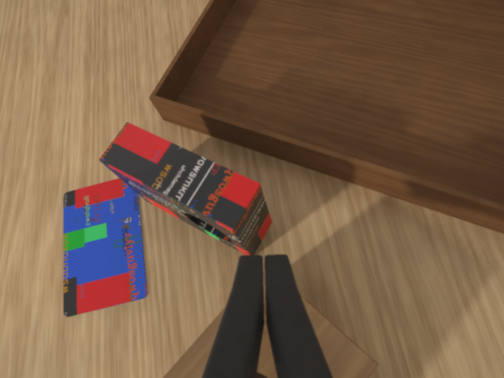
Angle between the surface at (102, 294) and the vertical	90°
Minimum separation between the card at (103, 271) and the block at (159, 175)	6 mm
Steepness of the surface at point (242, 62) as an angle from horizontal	0°
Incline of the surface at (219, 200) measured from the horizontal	0°
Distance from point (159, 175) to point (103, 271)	91 mm
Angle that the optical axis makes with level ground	66°
